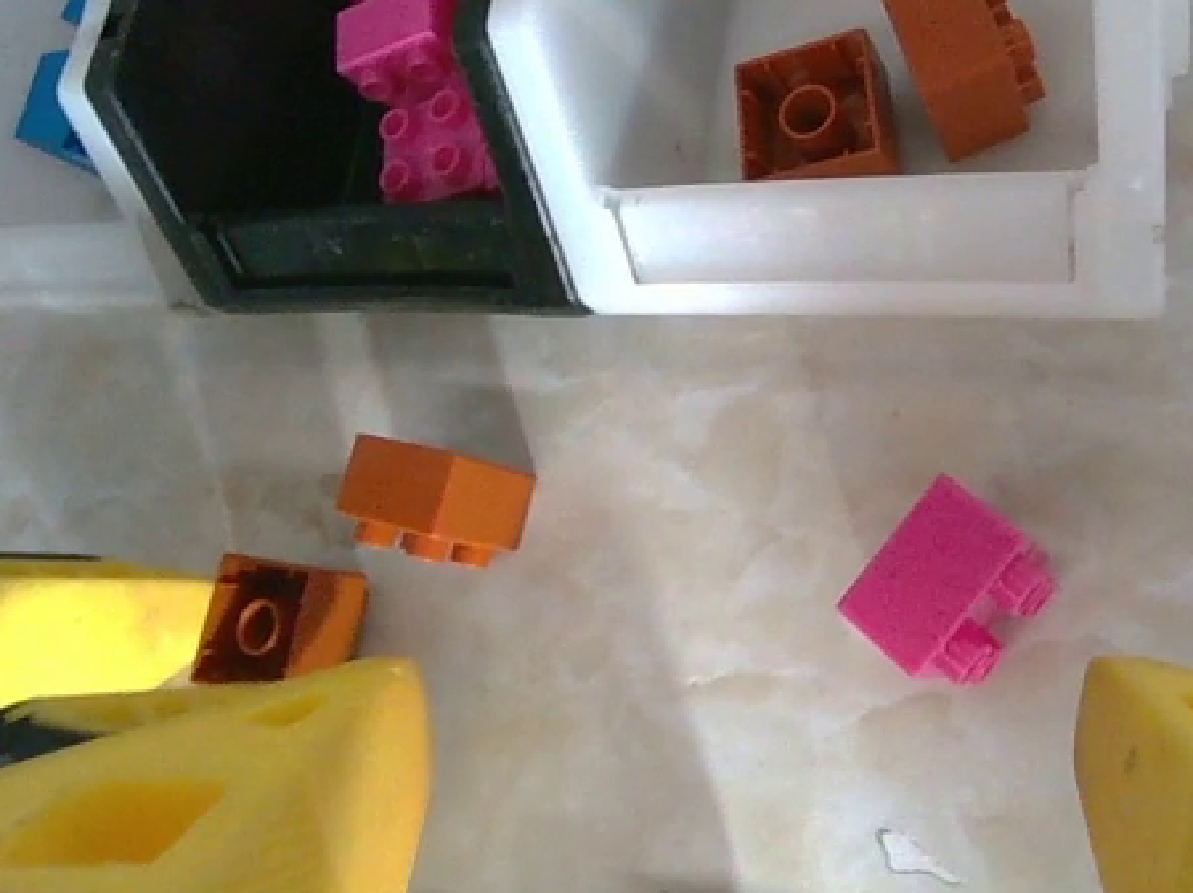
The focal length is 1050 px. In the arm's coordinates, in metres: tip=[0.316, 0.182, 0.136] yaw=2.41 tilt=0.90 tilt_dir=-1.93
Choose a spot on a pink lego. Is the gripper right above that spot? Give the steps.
Pink lego: at (939, 581)
Where the gripper would land: (1018, 712)
Error right in the picture: about -0.006 m
Error up in the picture: about 0.022 m
Picture right, in the arm's axes = (cos(yaw), sin(yaw)) = (cos(2.41), sin(2.41)) = (-0.744, 0.668)
Picture up, in the arm's axes = (-sin(yaw), cos(yaw)) = (-0.668, -0.744)
Move = error right * picture right + error up * picture up = -0.006 * (-0.744, 0.668) + 0.022 * (-0.668, -0.744) = (-0.010, -0.020) m
Goal = tip + move = (0.316, 0.182) + (-0.010, -0.020) = (0.306, 0.162) m
Distance to move = sqrt((-0.010)^2 + (-0.020)^2) = 0.022 m
Lined up (within 0.02 m)? 0.022 >= 0.02, so no
